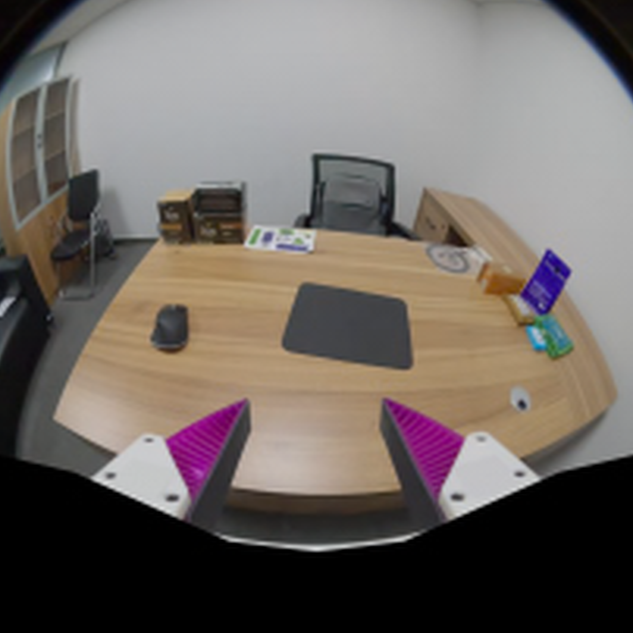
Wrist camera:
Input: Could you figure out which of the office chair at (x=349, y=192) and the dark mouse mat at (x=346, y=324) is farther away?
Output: office chair
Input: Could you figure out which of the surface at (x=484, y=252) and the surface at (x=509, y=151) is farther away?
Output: surface at (x=509, y=151)
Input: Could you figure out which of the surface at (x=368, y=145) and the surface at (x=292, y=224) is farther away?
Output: surface at (x=292, y=224)
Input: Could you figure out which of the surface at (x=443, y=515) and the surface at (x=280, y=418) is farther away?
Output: surface at (x=280, y=418)
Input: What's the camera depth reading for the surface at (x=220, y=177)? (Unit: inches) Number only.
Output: 67.0
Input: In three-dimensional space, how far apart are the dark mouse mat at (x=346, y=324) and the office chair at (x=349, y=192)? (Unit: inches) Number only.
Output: 31.6
